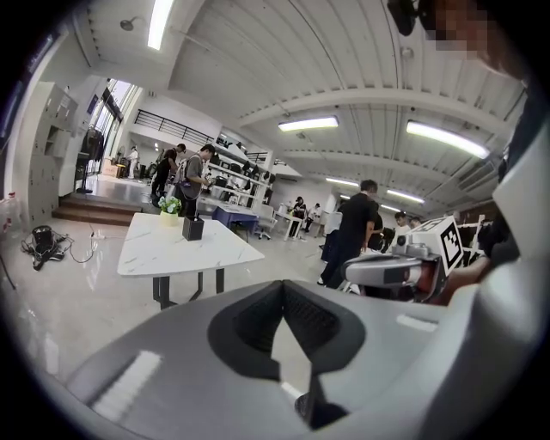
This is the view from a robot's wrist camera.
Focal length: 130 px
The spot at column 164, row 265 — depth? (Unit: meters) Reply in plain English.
Estimated at 0.38 m.
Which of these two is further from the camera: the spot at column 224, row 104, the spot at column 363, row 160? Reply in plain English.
It would be the spot at column 363, row 160.
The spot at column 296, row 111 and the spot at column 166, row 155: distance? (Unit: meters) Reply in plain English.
3.20 m
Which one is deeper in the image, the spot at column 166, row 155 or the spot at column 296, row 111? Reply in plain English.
Looks like the spot at column 166, row 155.
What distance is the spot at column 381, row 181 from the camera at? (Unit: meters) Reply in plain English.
It's about 3.69 m away.
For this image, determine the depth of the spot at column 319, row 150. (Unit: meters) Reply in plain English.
Roughly 3.26 m.
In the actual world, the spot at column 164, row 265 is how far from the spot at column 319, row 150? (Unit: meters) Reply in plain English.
Approximately 3.88 m.
